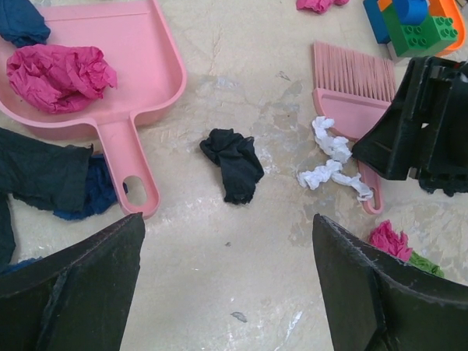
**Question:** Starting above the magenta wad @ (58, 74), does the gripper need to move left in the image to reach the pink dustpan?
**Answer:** no

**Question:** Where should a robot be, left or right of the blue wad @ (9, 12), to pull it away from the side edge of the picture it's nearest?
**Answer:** right

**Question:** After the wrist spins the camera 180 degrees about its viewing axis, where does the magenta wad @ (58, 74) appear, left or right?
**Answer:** right

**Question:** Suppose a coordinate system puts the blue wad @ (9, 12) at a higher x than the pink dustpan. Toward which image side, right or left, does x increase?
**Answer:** left

